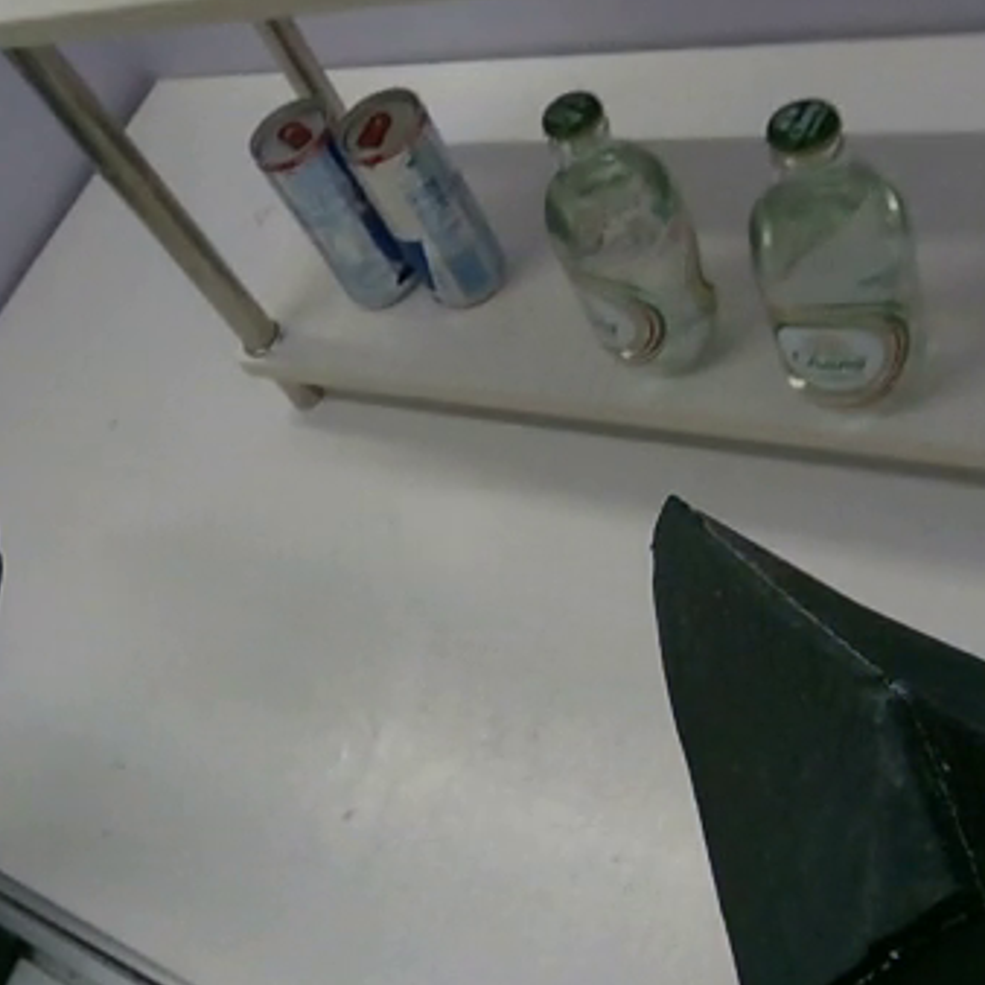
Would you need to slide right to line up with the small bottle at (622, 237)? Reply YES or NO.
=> YES
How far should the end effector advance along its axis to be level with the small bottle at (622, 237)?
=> 308 mm forward.
